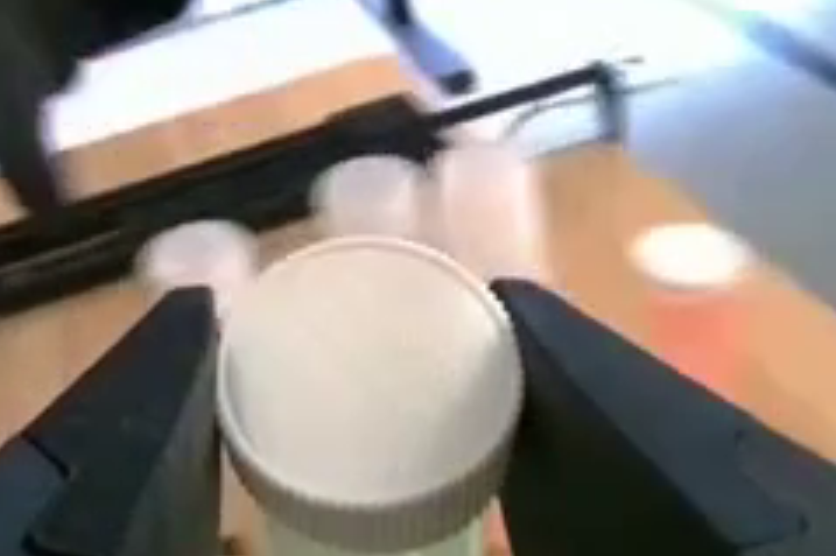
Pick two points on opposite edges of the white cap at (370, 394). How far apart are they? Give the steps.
Physical size ~ 2.6 cm
Endpoints: (370, 239), (370, 550)
Size in the image = 550 - 239 = 311 px
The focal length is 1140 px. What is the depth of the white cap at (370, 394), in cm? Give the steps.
Distance from the camera = focal length * physical size / size in the image = 1140 * 2.6 / 311 = 9.5 cm
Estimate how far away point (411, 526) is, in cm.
9.0
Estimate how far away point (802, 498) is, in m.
0.065
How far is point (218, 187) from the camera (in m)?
0.747
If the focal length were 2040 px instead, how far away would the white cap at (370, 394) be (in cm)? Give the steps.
Distance from the camera = focal length * physical size / size in the image = 2040 * 2.6 / 311 = 17.1 cm
